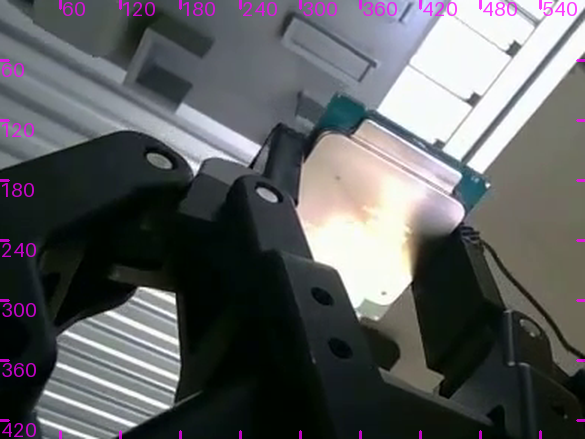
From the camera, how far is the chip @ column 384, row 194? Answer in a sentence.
The depth is 0.140 m.
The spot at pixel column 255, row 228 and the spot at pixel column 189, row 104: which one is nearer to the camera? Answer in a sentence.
The spot at pixel column 255, row 228 is in front.
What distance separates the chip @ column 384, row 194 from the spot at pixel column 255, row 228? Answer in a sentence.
It's about 0.052 m.
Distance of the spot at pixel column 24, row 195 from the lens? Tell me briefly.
0.085 m.
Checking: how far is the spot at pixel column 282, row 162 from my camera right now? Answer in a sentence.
I'd say 0.127 m.
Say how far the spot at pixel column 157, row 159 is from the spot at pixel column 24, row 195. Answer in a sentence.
My estimate is 0.028 m.
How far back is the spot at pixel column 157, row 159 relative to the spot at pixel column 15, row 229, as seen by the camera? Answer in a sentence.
The spot at pixel column 157, row 159 sits 0.030 m further back.
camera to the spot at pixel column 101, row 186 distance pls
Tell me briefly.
Approximately 0.094 m.
